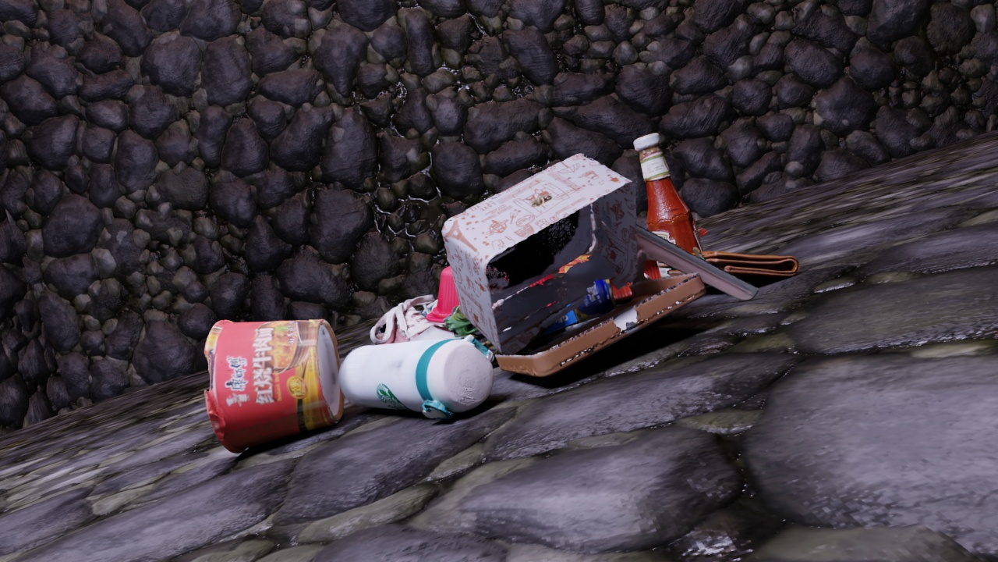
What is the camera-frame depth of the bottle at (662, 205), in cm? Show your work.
Edge pixels: (658, 133), (670, 276)
Physical size across the view ≈ 18.6 cm
Size in pixels = √((670 - 658)² + (276 - 133)²) = 144 px
Focal length ≈ 720 px
Distance = focal length × physical size / size in pixels = 720 × 18.6 / 144 = 93.0 cm
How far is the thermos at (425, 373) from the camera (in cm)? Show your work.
Edge pixels: (340, 386), (493, 375)
Physical size across the view ≈ 14.4 cm
Size in pixels = √((493 - 340)² + (386 - 375)²) = 153 px
Distance = focal length × physical size / size in pixels = 720 × 14.4 / 153 = 67.8 cm
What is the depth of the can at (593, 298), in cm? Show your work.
Edge pixels: (565, 315), (614, 298)
Physical size across the view ≈ 6.4 cm
Size in pixels = √((614 - 565)² + (315 - 298)²) = 52 px
Distance = focal length × physical size / size in pixels = 720 × 6.4 / 52 = 88.6 cm
